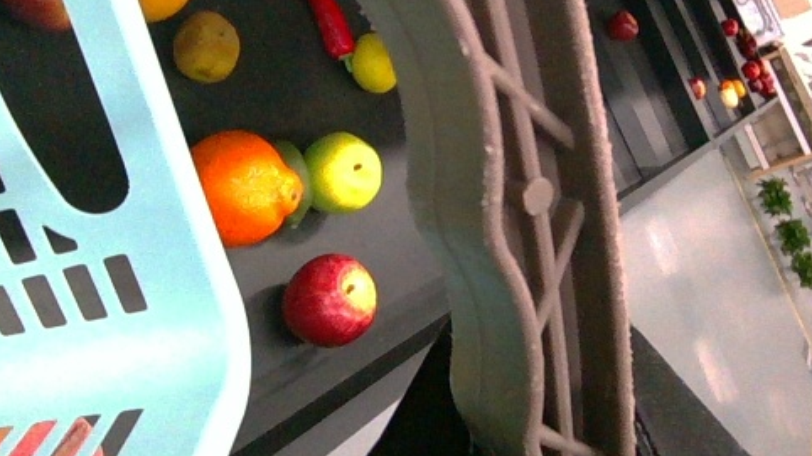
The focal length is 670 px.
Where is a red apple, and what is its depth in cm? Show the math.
Position in the image: (331, 298)
Edge pixels: (283, 300), (376, 300)
Apparent size = 376 - 283 = 93 px
True size ~ 7.7 cm
Depth = focal length * true size / apparent size = 670 * 7.7 / 93 = 55.5 cm
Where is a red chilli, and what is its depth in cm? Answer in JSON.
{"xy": [339, 42], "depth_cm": 73.5}
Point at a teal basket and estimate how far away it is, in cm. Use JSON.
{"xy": [69, 315], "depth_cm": 22.9}
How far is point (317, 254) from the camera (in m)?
0.63
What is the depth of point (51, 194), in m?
0.22
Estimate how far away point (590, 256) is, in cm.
6.8
